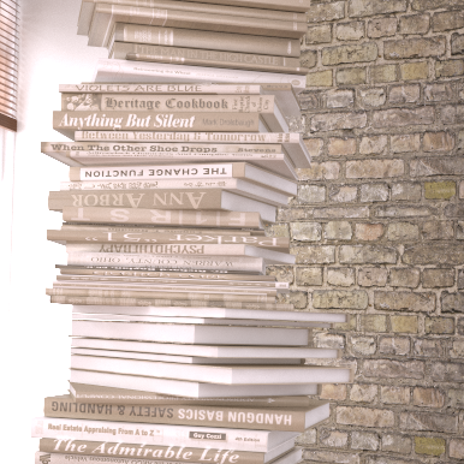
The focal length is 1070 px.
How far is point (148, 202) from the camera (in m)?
2.181
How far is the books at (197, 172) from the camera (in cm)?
218.1
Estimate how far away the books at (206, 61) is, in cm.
217.0
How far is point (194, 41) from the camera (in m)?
2.185
